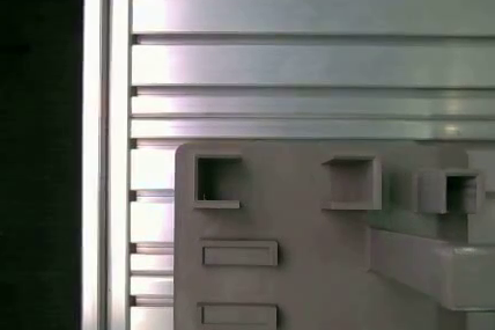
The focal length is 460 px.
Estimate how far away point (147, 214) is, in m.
0.349
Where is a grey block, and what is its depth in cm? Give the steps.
Location: (465, 277)
Edge pixels: (433, 298), (442, 241)
Size in the image = sqrt((442 - 433)^2 + (298 - 241)^2) = 58 px
True size ≈ 2.7 cm
Distance = focal length * true size / size in the image = 460 * 2.7 / 58 = 21.4 cm
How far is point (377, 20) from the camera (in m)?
0.347
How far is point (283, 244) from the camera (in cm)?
33.9
